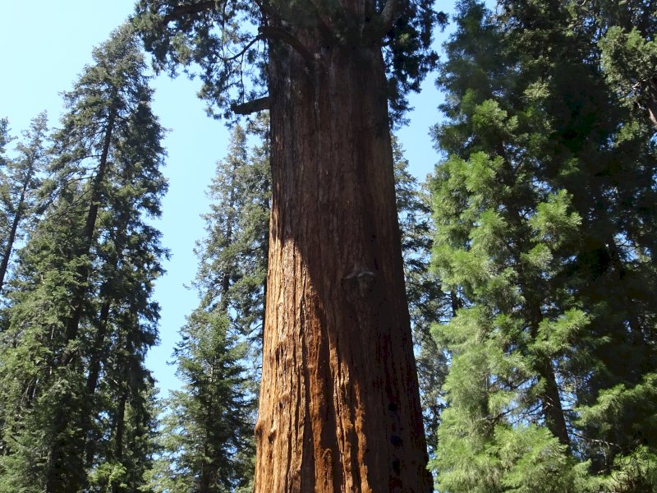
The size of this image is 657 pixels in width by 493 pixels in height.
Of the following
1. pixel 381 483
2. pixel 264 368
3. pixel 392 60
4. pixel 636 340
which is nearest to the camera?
pixel 381 483

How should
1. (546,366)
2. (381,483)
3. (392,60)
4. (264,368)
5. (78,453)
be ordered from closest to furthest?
1. (381,483)
2. (264,368)
3. (546,366)
4. (392,60)
5. (78,453)

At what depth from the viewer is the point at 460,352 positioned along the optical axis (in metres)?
5.52

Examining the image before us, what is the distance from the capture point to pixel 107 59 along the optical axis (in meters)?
19.0

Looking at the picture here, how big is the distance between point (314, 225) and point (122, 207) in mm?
14406

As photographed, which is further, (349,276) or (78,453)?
(78,453)

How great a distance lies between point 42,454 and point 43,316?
3.44 m

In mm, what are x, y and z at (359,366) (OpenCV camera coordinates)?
(216, 839, 3852)

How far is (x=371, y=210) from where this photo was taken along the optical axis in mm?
4527

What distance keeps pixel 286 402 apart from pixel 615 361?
346 cm

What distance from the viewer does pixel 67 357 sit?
14.1 metres

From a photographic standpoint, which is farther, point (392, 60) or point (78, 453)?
point (78, 453)

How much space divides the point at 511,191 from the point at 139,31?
5.48 meters

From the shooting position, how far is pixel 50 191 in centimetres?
1673

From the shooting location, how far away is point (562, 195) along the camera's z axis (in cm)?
551

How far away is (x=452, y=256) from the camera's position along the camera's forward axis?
5.70m

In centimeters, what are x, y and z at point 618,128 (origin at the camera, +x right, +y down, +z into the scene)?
(438, -178, 828)

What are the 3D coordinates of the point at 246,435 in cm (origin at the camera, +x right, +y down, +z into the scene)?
(-193, 446, 1298)

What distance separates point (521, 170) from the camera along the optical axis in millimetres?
6207

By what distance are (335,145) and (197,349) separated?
9666 mm

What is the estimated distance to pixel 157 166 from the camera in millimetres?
20250

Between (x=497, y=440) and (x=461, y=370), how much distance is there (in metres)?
0.68

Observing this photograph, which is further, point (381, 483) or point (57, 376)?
point (57, 376)
